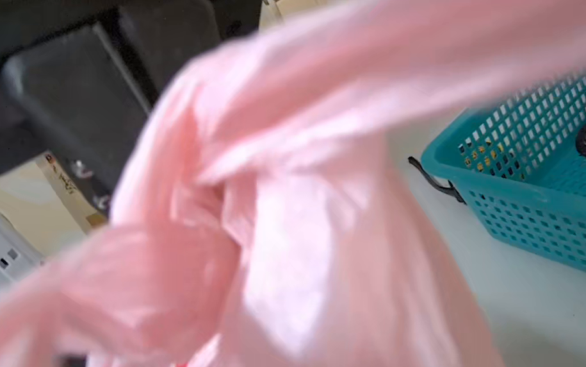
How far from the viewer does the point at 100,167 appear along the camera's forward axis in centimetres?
9.5

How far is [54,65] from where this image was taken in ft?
0.30

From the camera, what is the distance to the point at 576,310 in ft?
1.07

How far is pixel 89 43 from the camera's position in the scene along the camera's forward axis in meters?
0.10

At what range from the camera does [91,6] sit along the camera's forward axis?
0.319ft

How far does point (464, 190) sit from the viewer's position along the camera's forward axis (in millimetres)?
381

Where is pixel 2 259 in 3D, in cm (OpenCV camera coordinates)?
(-25.1, 6.3, 37.3)

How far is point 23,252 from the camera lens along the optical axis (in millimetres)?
386

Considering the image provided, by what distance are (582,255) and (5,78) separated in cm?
37.8

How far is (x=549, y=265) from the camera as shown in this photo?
369mm

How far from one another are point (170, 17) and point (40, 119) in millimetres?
35

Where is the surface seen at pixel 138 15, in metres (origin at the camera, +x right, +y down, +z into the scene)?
(-0.034, -0.034, 0.100)
